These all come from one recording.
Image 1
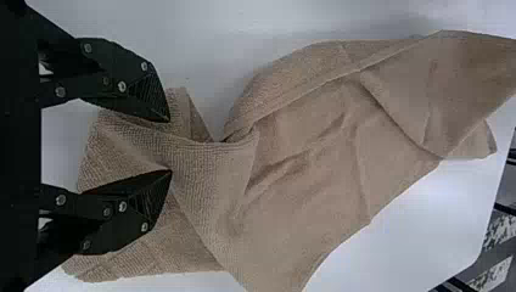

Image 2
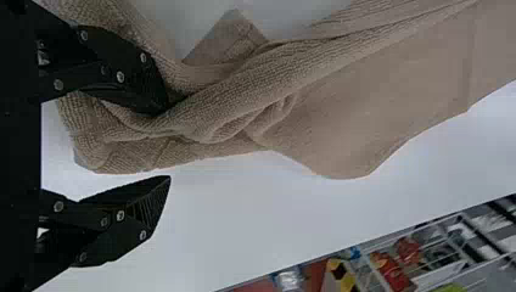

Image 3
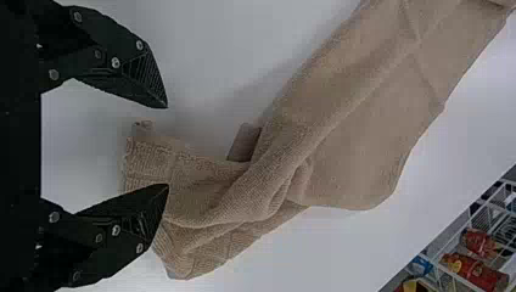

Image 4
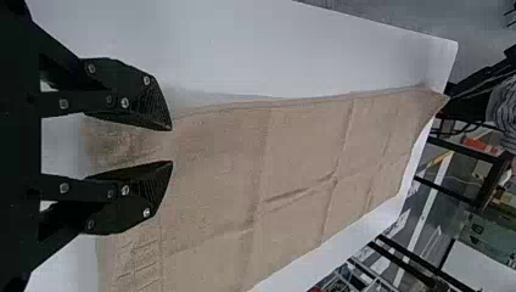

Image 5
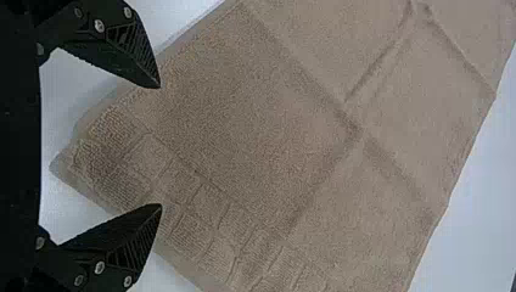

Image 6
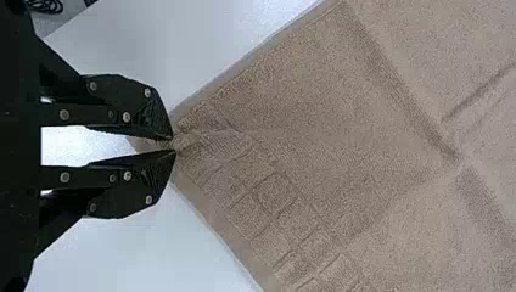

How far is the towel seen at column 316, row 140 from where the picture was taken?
Close to 22 centimeters.

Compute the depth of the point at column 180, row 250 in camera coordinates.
Around 20 centimeters.

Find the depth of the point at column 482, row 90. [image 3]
It's roughly 42 centimeters from the lens.

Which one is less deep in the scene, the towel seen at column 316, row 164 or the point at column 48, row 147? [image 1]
It's the point at column 48, row 147.

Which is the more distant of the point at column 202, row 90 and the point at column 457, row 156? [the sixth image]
The point at column 457, row 156, it's more distant.

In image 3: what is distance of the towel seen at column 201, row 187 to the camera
I'd estimate 24 centimeters.

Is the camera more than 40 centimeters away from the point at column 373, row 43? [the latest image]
No.

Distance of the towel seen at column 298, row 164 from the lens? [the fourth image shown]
43 centimeters from the camera.

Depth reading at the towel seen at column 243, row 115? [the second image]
21 centimeters, roughly.

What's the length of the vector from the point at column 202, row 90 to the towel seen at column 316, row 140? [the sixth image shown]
About 10 centimeters.

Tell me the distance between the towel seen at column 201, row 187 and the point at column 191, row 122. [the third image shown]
They're about 6 centimeters apart.

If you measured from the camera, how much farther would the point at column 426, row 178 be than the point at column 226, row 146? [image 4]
It's 393 centimeters farther away.

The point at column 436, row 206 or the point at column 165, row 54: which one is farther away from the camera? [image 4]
The point at column 436, row 206 is the more distant one.

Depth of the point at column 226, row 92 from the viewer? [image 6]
21 centimeters.

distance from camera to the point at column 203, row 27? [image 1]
It's about 23 centimeters away.

